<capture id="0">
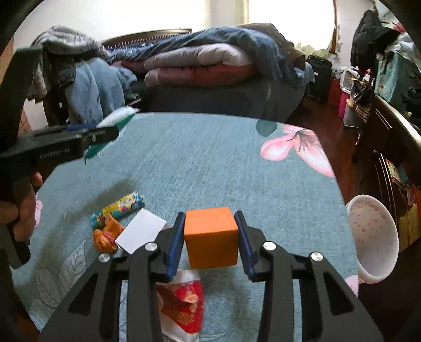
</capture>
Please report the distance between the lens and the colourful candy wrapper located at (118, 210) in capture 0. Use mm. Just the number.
168

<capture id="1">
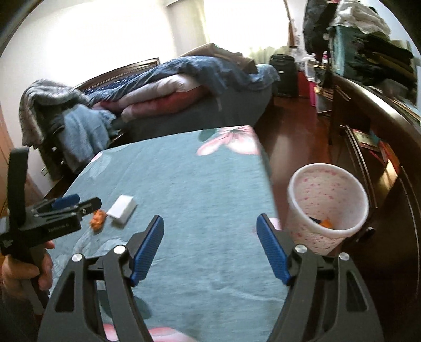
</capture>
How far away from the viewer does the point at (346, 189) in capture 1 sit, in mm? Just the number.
337

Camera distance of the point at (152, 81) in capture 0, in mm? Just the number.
661

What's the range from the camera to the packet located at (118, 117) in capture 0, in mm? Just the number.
163

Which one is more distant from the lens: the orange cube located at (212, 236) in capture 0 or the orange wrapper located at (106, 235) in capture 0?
orange wrapper

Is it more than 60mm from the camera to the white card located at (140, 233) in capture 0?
Yes.

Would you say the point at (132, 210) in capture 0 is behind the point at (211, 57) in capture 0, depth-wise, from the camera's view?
No.

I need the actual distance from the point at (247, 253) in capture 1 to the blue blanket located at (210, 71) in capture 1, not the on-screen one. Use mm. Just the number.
617

